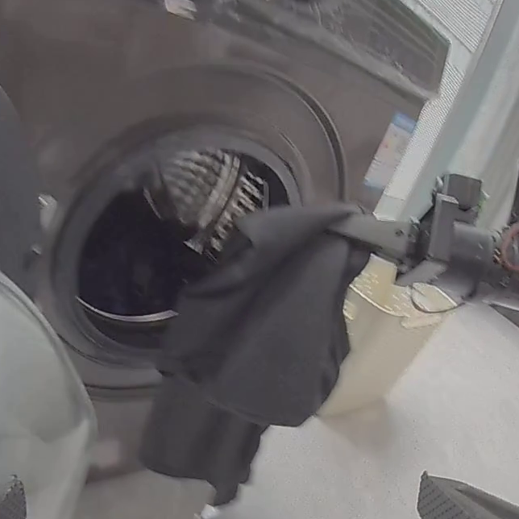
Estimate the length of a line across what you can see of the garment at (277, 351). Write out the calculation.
Real size ≈ 15.0 cm
Endpoints: (176, 315), (338, 373)
Size in pixels = √((338 − 176)² + (373 − 315)²) = 172 px
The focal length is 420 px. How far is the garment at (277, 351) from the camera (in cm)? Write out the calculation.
Depth = focal length × real size ÷ size in pixels = 420 × 15.0 ÷ 172 = 36.6 cm
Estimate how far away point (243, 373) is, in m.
0.348
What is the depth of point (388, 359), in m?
0.991
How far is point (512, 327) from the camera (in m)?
2.168
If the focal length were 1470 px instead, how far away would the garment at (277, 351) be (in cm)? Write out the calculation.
Depth = focal length × real size ÷ size in pixels = 1470 × 15.0 ÷ 172 = 128.2 cm
